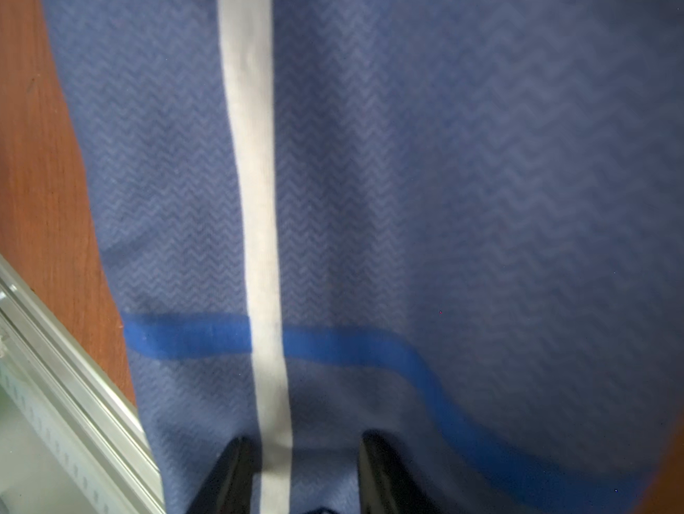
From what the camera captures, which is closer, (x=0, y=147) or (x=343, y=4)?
(x=343, y=4)

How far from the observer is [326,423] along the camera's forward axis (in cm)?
9.2

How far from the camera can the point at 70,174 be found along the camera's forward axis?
0.398ft

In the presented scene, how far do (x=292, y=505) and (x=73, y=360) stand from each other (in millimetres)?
143

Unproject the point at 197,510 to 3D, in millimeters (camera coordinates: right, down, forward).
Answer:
(-29, 47, 66)

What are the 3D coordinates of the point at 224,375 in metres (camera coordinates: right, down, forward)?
(-0.032, 0.029, 0.091)

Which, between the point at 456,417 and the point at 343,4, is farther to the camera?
the point at 456,417

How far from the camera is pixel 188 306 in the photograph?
0.09 m

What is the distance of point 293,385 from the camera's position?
9.0 cm

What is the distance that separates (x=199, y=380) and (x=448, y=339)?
6.5 centimetres

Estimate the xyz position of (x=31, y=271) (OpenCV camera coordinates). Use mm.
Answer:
(-154, 7, 161)

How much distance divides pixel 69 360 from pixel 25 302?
0.04 metres

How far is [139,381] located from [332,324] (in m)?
0.06

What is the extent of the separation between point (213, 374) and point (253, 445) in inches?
0.80

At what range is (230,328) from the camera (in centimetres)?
8.8

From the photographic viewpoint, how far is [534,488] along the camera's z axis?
0.250ft

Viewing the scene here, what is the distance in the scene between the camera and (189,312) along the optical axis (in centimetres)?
8.9

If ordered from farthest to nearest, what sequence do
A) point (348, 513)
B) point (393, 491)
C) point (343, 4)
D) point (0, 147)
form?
point (0, 147)
point (348, 513)
point (393, 491)
point (343, 4)

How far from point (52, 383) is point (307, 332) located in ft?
0.66

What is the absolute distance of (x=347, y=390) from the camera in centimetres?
8.9

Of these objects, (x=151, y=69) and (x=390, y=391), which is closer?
(x=151, y=69)

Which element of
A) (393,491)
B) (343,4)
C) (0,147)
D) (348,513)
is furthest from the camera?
(0,147)

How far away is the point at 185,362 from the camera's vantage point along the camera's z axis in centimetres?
9.2
